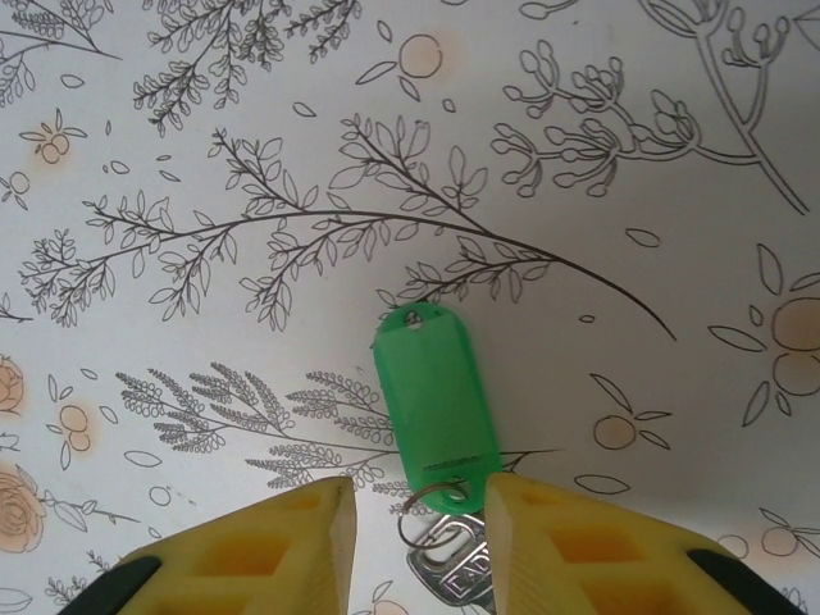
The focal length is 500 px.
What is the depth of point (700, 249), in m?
0.10
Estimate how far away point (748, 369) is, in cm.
10.0
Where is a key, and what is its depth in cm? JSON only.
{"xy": [459, 582], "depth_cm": 12.0}
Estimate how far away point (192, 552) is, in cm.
6.4
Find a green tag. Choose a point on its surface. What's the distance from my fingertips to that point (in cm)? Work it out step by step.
Where the fingertips would meet: at (420, 497), depth ≈ 9.3 cm
Green tag: at (426, 364), depth ≈ 11.0 cm
Forward = object depth - fingertip depth = 11.0 - 9.3 = 1.7 cm
Right of the fingertips ≈ 0.2 cm
Down from the fingertips ≈ -2.3 cm
Distance = √(forward² + right² + down²) = √(1.7² + 0.2² + (-2.3)²) = 2.9 cm
